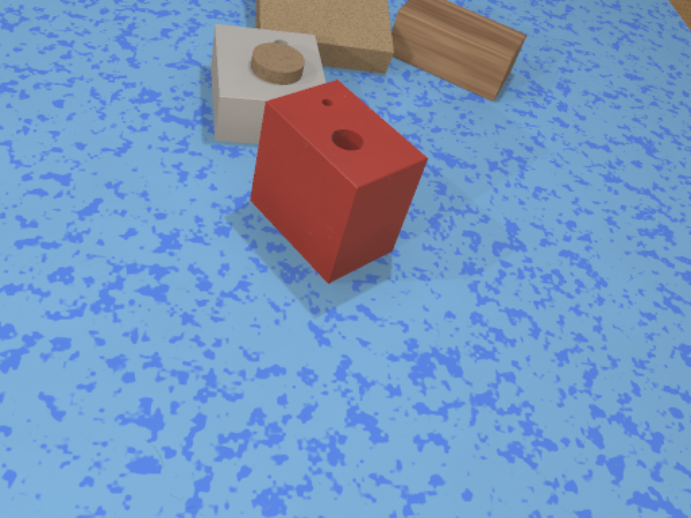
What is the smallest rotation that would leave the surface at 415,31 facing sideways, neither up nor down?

0°

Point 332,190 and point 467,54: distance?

24.2 cm

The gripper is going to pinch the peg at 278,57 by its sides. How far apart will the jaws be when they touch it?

3.4 cm

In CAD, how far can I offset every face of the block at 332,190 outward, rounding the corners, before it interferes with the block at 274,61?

2.7 cm

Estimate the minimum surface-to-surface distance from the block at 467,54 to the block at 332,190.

16.9 cm

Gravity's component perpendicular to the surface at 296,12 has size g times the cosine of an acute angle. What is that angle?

14°

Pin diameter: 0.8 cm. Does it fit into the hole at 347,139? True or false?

true

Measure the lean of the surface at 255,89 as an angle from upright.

90°

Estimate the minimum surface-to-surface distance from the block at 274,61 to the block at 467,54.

8.1 cm

